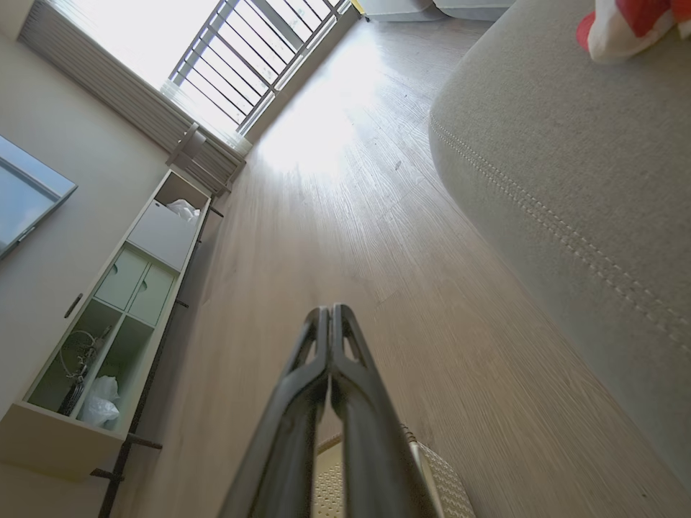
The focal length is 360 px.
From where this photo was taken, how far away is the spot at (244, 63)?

3.12 meters

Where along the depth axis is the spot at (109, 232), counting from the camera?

2.10 meters

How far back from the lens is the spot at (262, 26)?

3.01 meters

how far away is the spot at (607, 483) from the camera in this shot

0.41 meters

